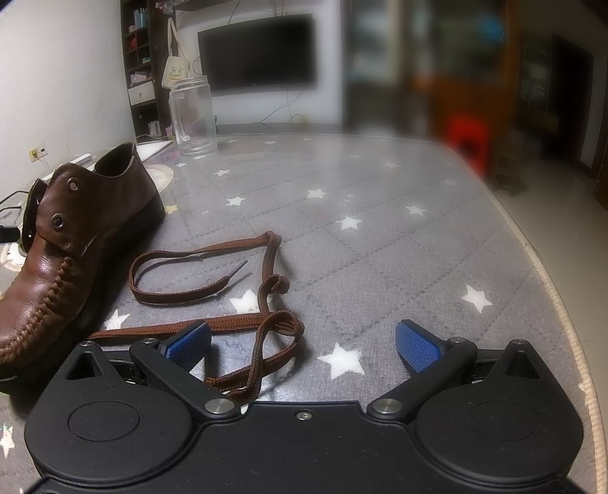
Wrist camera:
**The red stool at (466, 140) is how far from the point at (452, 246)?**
196.4 cm.

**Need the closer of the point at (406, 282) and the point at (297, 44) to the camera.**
The point at (406, 282).

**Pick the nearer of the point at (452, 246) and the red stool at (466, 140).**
The point at (452, 246).

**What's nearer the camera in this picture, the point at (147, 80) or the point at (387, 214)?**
The point at (387, 214).

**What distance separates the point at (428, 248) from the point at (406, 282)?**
4.9 cm.

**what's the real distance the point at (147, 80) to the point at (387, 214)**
266.6 cm.

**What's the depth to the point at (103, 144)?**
190.2 cm.

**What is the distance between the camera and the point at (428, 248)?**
21.5 cm.

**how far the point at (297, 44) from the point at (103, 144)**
181.5 cm.

